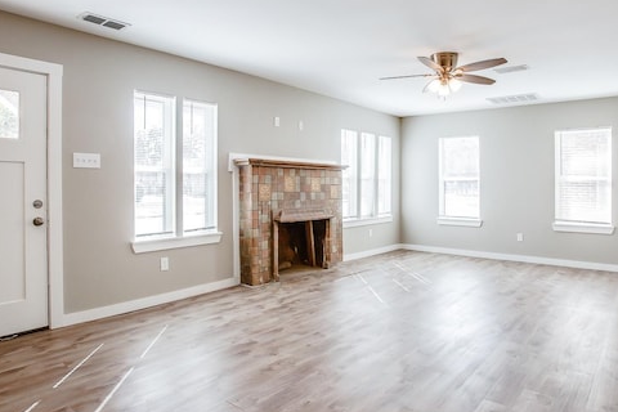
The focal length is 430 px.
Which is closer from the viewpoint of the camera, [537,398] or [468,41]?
[537,398]

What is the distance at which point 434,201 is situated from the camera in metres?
7.59

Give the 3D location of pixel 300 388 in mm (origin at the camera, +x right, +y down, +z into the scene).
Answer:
(-43, 1088, 2582)

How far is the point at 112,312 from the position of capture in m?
4.12

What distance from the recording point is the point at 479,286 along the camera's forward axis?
16.4 feet

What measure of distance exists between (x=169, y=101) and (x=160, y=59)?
0.42 meters

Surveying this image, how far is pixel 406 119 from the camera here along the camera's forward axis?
25.9ft

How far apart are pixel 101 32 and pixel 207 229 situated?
2207 millimetres

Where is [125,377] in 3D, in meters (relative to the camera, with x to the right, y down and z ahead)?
(-1.14, 1.08, 2.80)

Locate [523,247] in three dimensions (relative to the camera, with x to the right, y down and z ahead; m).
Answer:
(3.47, 0.68, 6.64)

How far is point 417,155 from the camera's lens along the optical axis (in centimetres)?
777

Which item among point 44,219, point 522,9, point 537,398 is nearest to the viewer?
point 537,398

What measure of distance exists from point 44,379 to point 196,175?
8.21 ft

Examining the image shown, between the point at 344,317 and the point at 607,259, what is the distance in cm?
445

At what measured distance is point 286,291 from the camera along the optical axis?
16.0 ft

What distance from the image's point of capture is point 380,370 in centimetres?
281

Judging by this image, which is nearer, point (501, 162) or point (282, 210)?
point (282, 210)

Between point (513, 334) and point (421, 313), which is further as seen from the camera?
point (421, 313)

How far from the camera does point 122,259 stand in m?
4.19

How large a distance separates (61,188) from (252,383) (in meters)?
2.43

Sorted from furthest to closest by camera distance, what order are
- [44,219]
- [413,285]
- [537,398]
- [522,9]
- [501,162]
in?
[501,162] > [413,285] > [44,219] > [522,9] > [537,398]

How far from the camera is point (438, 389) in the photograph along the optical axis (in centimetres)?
251

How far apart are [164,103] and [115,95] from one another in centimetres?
55
